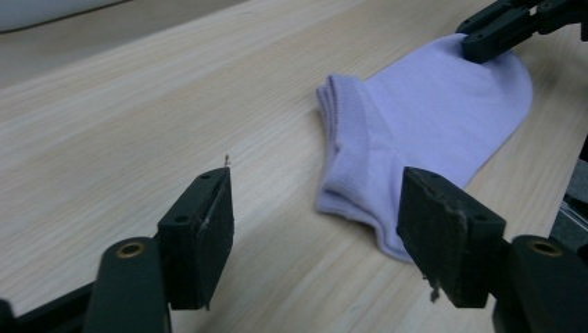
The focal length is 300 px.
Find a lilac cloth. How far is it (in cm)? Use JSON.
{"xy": [429, 117], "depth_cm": 18.3}
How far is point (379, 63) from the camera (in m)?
0.206
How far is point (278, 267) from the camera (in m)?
0.120
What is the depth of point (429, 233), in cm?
8.1
